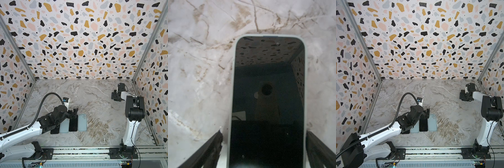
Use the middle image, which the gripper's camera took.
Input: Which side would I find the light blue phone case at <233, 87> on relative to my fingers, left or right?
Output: left
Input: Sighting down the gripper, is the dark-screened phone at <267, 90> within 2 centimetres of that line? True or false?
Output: False
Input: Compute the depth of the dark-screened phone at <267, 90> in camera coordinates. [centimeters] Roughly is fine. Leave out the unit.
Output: 10
